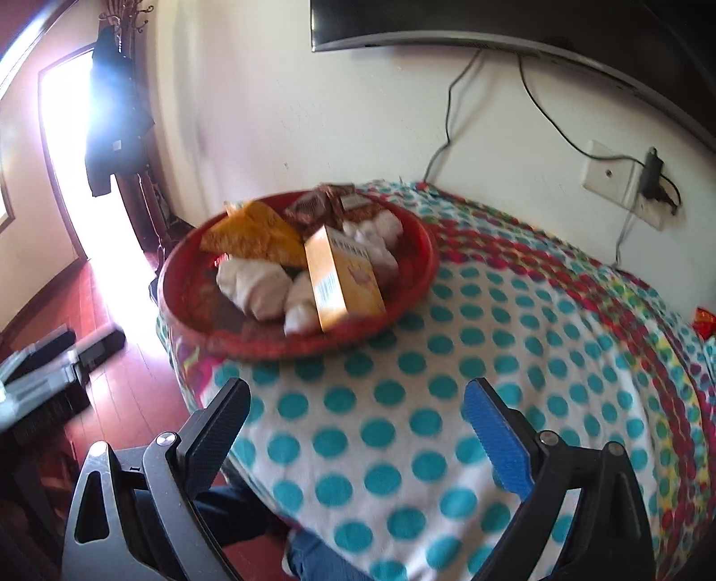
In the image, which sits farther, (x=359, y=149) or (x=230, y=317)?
(x=359, y=149)

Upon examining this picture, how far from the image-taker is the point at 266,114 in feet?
2.134

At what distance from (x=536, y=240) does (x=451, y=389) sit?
0.338m

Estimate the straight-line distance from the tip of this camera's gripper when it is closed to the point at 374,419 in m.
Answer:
0.074

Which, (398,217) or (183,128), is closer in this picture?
(398,217)

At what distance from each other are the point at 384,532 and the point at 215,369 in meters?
0.185

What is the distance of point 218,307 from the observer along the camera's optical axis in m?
0.270

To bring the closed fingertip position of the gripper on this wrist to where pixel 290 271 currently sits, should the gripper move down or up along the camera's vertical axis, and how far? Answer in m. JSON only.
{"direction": "up", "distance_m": 0.069}

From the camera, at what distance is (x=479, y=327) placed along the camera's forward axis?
0.249 meters

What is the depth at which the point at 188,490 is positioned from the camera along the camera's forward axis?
0.174ft

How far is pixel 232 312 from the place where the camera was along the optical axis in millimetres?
265

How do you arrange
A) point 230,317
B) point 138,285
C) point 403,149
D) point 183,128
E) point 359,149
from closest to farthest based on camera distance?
point 230,317 → point 403,149 → point 359,149 → point 183,128 → point 138,285

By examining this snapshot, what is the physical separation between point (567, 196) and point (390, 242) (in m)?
0.334

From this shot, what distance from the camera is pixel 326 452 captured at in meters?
0.167

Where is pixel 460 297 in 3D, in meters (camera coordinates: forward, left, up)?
(0.281, -0.109, 0.006)

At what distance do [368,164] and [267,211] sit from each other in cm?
37.7

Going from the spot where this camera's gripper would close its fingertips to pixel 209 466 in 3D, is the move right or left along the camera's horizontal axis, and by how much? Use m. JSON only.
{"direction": "left", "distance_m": 0.048}

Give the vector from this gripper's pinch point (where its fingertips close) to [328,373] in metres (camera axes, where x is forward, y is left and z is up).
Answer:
(0.086, 0.025, -0.019)

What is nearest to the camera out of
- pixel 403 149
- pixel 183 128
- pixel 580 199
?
pixel 580 199

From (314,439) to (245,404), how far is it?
9.3 centimetres

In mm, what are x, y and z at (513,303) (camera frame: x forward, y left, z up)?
(273, -173, 0)

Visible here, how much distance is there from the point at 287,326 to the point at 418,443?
13.9 centimetres

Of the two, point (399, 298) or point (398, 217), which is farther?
point (398, 217)

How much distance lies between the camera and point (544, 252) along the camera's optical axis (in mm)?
357

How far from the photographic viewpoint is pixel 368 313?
0.209m

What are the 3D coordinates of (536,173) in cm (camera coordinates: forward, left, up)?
(35.7, -30.3, 22.1)

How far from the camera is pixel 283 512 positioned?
0.464ft
